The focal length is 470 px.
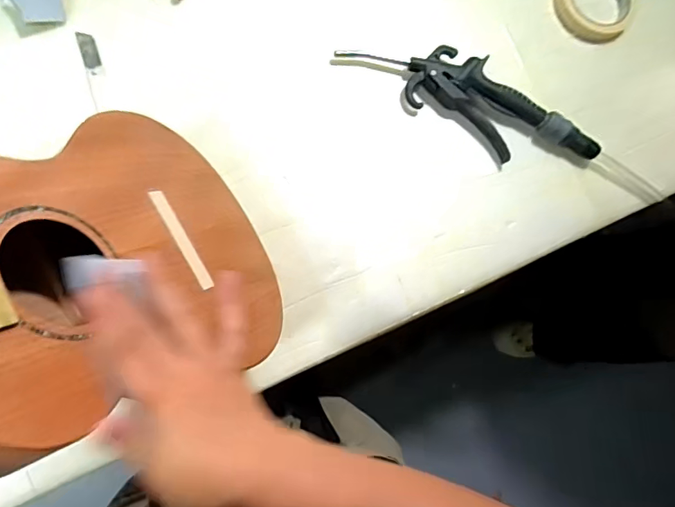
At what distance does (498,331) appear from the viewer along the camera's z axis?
130.3 cm

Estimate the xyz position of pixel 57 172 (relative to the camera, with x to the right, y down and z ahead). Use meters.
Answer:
(-0.182, -0.052, 0.282)

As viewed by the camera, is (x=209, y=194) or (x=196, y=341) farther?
(x=209, y=194)

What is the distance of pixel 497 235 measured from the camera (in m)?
0.570

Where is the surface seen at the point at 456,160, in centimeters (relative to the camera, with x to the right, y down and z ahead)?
(13.1, -10.6, 56.7)

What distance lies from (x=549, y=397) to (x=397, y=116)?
3.325 ft

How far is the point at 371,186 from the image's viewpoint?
547mm

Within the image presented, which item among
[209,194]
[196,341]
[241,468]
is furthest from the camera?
[209,194]

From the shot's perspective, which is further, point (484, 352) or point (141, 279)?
point (484, 352)

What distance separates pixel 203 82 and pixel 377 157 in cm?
21.4

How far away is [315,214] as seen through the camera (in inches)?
20.43

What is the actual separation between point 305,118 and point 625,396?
115.1 cm

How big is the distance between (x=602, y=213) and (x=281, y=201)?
37.9 centimetres

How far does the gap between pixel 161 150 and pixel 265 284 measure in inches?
5.81

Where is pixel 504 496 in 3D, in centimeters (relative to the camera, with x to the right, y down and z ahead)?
(40.7, 61.3, 124.6)

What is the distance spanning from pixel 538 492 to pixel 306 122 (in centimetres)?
112.3

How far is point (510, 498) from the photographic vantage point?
48.19 inches

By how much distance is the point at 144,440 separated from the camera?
0.228m

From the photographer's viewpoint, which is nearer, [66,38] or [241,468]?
[241,468]

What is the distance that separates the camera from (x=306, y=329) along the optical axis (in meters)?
0.498

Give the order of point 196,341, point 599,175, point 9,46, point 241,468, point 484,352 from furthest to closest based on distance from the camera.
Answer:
point 484,352, point 599,175, point 9,46, point 196,341, point 241,468

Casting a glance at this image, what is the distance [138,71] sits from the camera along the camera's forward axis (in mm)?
493

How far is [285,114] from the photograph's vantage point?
53.4 centimetres
